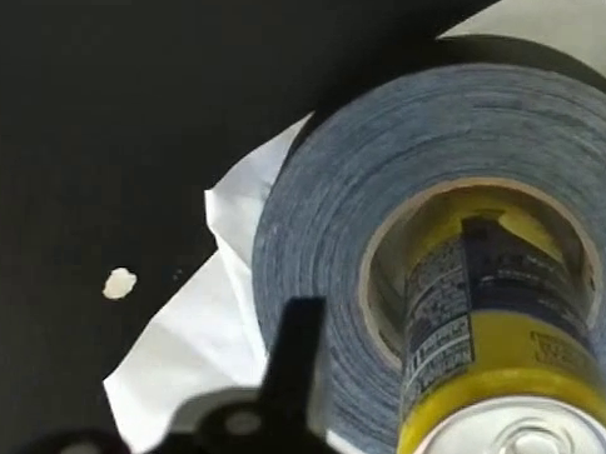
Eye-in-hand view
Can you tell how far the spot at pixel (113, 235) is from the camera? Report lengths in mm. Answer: 367 mm
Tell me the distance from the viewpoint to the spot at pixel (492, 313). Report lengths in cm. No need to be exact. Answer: 24 cm
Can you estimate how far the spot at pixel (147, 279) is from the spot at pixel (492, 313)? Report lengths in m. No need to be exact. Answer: 0.18 m
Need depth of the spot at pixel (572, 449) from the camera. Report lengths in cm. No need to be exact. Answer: 21 cm
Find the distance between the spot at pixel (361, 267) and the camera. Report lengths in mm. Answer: 309 mm
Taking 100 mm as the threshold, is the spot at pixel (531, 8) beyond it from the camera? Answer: Yep
